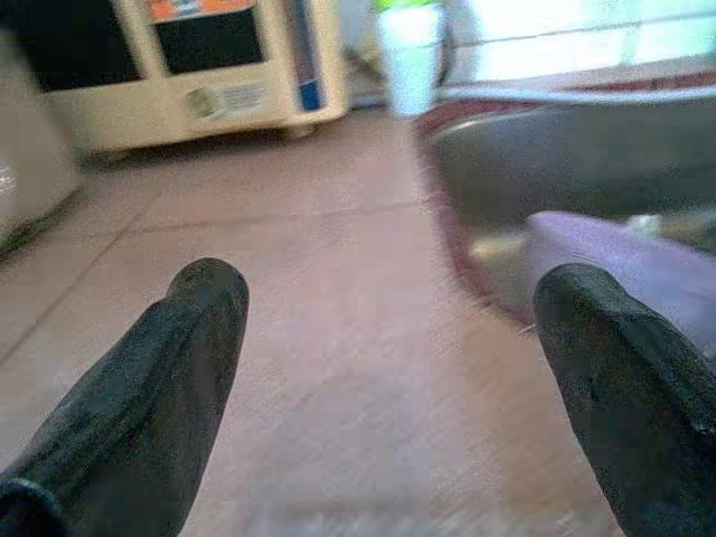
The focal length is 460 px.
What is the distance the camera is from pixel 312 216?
0.830ft

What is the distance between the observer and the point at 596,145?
402 mm

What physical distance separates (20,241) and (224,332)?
23.8 cm

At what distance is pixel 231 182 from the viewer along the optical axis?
303mm

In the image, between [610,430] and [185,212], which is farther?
[185,212]

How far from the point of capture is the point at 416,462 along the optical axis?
12.5 cm

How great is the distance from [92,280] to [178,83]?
0.158 m

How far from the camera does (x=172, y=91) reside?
1.018 ft

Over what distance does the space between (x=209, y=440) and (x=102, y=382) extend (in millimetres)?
24

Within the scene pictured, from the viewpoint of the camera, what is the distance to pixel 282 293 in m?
0.197

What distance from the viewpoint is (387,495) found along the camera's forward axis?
0.118 meters

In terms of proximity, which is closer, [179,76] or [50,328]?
[50,328]

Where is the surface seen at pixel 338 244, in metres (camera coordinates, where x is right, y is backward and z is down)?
(-0.012, -0.226, -0.012)

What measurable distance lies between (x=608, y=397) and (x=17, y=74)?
0.320 metres

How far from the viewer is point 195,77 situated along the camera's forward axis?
306mm

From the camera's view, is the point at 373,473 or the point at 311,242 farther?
the point at 311,242

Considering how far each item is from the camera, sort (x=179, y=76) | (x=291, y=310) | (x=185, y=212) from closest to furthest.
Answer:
(x=291, y=310), (x=185, y=212), (x=179, y=76)

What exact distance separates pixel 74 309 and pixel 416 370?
159 millimetres

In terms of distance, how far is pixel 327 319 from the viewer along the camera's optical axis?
181 mm

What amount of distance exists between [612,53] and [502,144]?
0.179 meters

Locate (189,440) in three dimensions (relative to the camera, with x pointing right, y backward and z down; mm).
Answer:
(-27, -70, 27)

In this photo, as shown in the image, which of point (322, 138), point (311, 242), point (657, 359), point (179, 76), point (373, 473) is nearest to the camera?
point (657, 359)

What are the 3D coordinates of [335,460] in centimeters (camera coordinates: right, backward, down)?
(-0.8, -12.8, 5.5)
